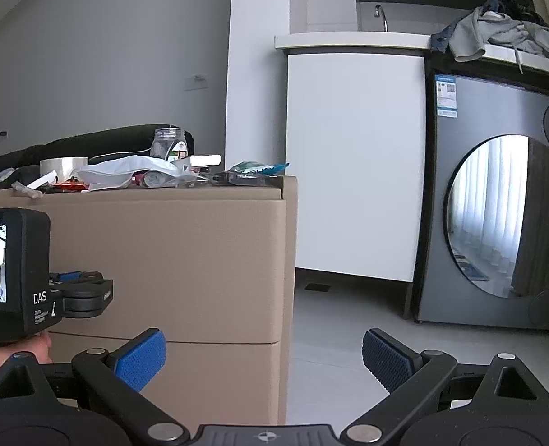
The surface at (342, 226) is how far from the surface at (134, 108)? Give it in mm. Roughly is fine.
1632 mm
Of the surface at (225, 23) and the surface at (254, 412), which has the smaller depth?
The surface at (254, 412)
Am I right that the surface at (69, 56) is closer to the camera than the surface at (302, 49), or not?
No
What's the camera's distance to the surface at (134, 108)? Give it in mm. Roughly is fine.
1991 mm
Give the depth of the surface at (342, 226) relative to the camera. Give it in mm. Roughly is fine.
1103 mm
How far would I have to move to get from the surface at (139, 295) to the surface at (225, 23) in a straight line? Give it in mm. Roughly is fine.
1872 mm
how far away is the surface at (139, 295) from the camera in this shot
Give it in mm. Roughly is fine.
334 mm
